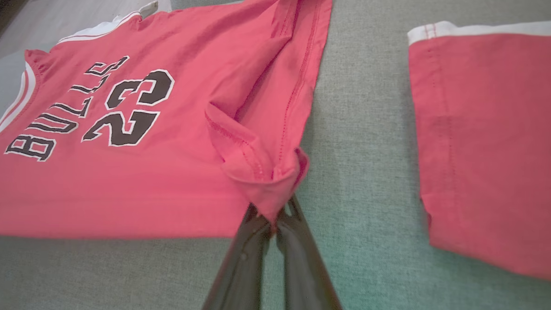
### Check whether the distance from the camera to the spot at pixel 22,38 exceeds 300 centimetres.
nope

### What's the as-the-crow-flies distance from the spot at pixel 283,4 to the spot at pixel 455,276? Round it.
26 centimetres

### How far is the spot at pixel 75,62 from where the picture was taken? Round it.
30 centimetres

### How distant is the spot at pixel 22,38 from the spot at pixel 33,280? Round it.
190 centimetres

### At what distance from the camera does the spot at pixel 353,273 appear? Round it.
13 centimetres

